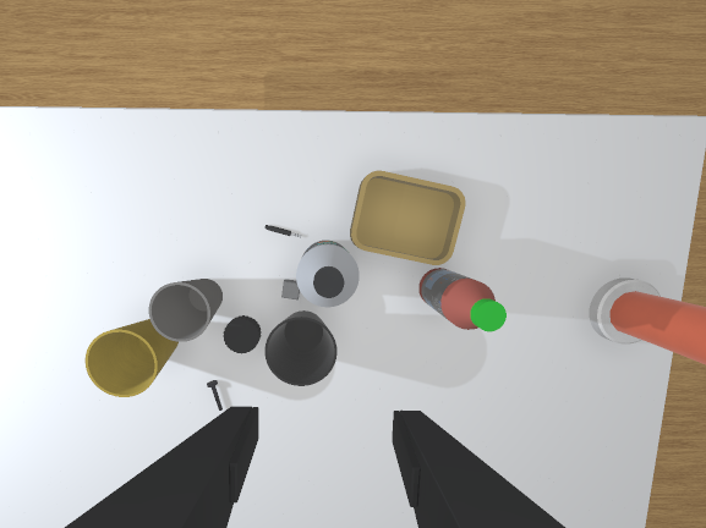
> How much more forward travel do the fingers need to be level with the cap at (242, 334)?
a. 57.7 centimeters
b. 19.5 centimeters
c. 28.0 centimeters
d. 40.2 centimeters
d.
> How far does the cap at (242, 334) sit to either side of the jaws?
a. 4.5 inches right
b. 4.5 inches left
b.
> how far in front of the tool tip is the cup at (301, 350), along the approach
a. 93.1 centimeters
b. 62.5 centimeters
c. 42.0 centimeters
c.
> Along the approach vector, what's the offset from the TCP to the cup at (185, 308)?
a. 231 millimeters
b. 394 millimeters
b.
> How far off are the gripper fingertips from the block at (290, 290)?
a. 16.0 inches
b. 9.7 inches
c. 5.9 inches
a.
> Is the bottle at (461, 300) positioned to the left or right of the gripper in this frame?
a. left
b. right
b.
